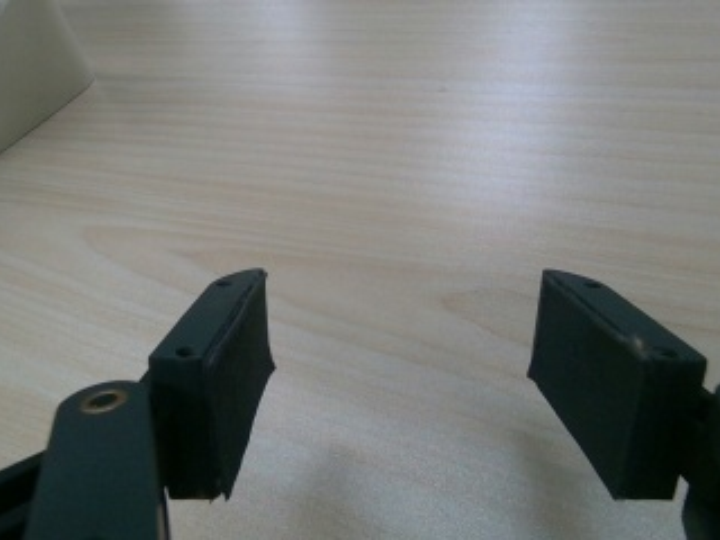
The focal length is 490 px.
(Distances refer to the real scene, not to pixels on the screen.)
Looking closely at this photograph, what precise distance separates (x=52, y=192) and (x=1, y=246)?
34 mm

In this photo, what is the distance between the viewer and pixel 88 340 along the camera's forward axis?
158mm

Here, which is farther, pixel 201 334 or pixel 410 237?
pixel 410 237

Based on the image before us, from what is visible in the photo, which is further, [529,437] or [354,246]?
[354,246]

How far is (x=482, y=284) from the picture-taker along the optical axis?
0.149 m

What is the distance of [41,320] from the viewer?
0.549ft

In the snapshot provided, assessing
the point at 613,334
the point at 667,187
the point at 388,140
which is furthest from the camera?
the point at 388,140

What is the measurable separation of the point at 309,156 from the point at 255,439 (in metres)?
0.123

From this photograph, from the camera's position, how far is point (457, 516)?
108 millimetres

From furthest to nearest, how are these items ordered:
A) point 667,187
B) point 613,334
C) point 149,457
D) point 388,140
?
1. point 388,140
2. point 667,187
3. point 613,334
4. point 149,457

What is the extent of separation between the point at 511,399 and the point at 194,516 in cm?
8.2

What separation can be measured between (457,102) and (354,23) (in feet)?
0.372

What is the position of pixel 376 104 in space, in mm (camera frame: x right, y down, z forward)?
(8, -77, 226)

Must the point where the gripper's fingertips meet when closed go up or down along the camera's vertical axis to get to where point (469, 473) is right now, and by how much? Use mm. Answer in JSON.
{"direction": "down", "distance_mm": 41}

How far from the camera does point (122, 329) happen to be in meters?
0.159

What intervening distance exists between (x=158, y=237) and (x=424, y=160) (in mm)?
107

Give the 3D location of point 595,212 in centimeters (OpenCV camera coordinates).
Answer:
(7.8, -1.9, 16.1)

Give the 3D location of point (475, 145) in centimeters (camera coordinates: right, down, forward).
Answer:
(4.6, -5.0, 19.5)

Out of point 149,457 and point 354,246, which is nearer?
point 149,457

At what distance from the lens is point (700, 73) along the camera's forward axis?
0.203m

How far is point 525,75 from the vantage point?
0.224m

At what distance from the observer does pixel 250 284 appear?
0.090 metres

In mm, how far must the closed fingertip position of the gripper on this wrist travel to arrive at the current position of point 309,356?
41

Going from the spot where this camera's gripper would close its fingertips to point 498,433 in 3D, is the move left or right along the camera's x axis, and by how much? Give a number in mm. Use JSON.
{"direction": "right", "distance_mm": 25}

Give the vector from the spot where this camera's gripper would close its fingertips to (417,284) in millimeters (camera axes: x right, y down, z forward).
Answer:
(10, -2, 41)

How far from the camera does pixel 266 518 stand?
0.372 ft

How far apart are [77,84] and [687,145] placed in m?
0.304
